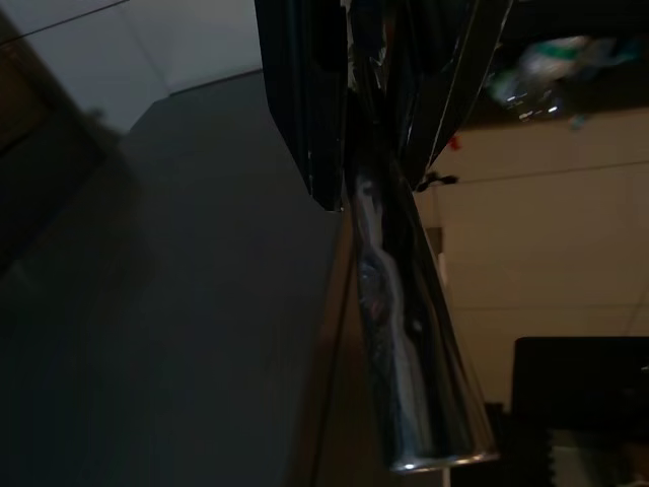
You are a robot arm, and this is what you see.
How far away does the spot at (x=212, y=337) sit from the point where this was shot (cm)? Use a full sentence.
Looking through the camera, the spot at (x=212, y=337) is about 35.3 centimeters away.
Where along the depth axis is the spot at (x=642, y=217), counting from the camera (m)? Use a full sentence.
The spot at (x=642, y=217) sits 0.857 meters from the camera.
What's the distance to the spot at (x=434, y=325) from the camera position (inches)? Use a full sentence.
Measured from the camera, the spot at (x=434, y=325) is 2.5 inches away.
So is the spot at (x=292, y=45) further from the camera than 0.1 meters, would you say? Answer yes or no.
no
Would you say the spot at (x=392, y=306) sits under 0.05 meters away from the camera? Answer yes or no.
no
